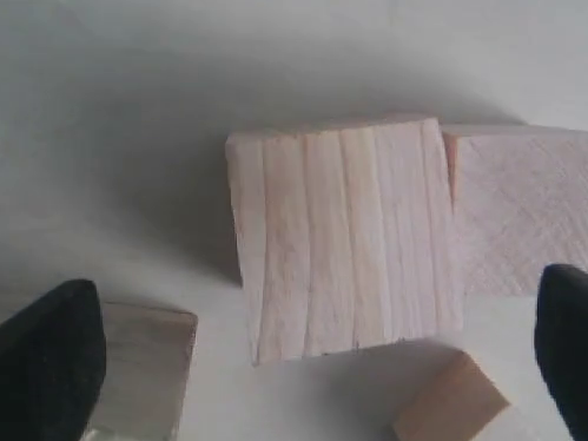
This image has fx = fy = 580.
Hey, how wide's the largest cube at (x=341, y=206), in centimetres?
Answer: about 5.8 centimetres
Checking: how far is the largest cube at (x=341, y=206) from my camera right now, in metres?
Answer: about 0.155 metres
